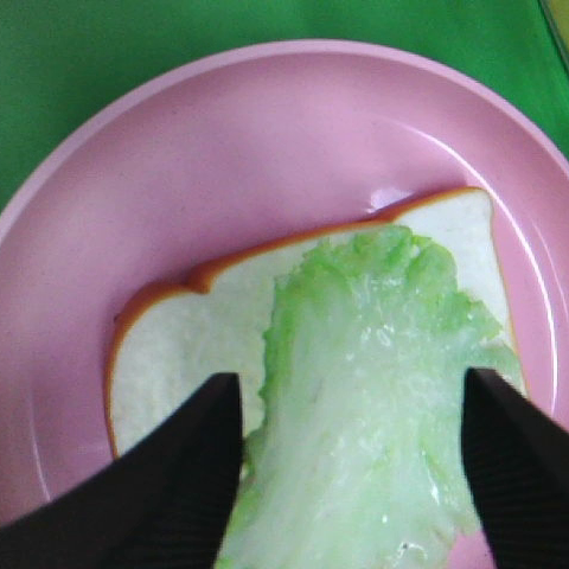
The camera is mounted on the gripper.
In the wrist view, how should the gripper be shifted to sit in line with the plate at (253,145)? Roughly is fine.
29mm left, 41mm up.
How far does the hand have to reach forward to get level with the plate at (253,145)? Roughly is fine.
About 81mm.
